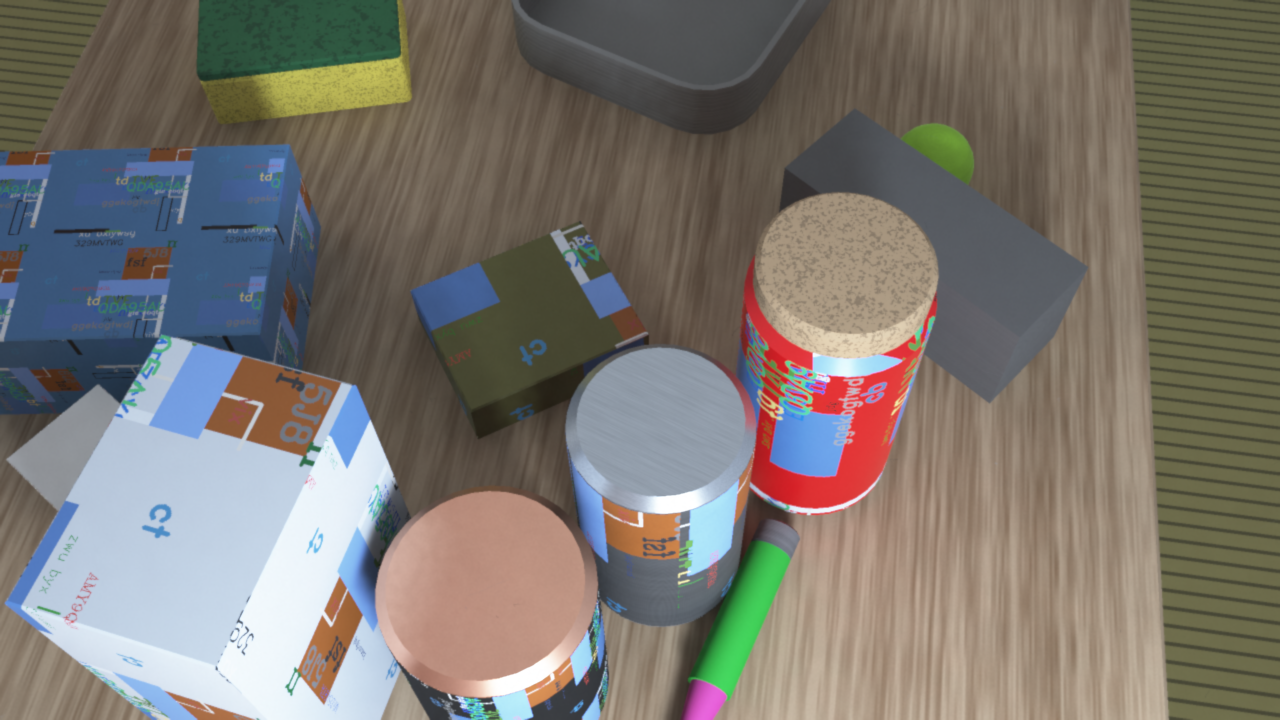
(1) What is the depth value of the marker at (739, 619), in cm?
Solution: 50.9cm
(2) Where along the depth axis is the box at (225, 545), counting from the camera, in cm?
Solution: 36.8cm
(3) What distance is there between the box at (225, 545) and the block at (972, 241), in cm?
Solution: 33.9cm
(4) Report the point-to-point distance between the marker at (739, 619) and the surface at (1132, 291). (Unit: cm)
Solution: 25.7cm
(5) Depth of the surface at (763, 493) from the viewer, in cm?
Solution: 54.3cm
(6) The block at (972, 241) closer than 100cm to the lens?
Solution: yes
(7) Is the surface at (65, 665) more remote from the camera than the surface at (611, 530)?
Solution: yes
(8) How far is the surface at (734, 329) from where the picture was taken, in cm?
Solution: 60.0cm
